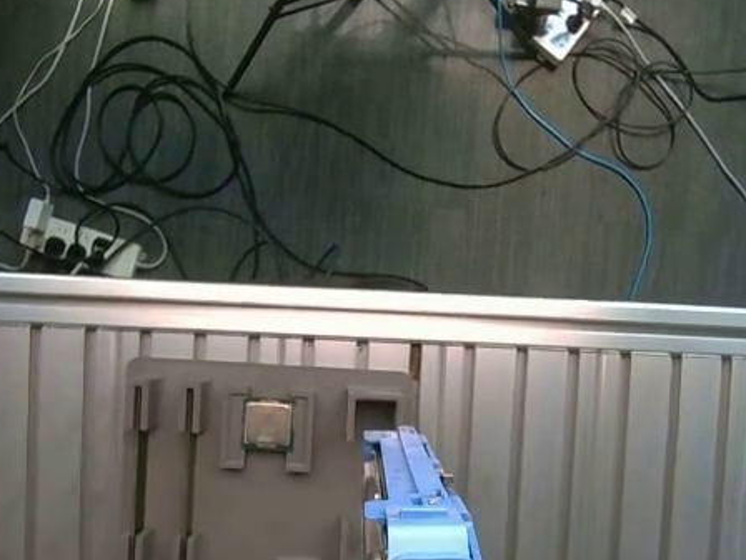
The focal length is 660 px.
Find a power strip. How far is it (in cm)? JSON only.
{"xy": [72, 252], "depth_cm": 125.6}
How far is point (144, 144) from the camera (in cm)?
129.9
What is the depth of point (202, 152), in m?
1.302
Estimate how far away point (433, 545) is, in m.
0.139
